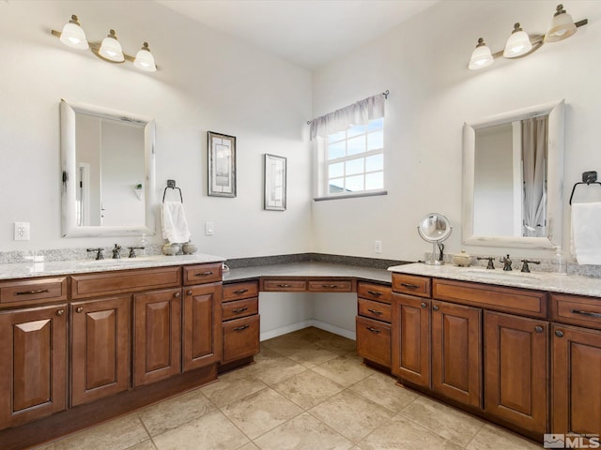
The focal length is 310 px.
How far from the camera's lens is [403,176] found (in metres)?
2.95

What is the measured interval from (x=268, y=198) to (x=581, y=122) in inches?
104

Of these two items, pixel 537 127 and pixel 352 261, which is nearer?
pixel 537 127

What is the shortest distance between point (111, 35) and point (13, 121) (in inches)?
36.1

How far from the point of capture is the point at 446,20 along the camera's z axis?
2625 mm

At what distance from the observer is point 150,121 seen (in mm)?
2605

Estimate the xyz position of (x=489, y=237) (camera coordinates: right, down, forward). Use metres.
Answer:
(1.46, 0.10, 2.36)

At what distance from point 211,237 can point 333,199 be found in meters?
1.46

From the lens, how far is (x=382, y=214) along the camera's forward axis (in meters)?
3.10

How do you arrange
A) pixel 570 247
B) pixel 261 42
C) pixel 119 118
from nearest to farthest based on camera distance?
1. pixel 570 247
2. pixel 119 118
3. pixel 261 42

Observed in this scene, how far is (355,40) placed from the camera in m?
3.19

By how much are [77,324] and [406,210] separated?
269cm

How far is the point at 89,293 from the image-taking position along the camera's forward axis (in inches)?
74.4

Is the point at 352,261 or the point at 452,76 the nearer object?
the point at 452,76

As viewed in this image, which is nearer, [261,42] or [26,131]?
[26,131]

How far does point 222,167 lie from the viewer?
3049 mm

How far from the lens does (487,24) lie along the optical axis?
94.2 inches

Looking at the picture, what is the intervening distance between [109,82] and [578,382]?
363 centimetres

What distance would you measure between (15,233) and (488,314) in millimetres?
3132

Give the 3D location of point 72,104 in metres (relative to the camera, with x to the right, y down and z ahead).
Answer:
(-1.68, -0.89, 2.26)

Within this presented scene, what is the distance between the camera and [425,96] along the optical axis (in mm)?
2770

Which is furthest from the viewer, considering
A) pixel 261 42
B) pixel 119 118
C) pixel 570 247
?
pixel 261 42

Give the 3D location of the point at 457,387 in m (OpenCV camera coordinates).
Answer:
(1.03, 1.07, 2.01)
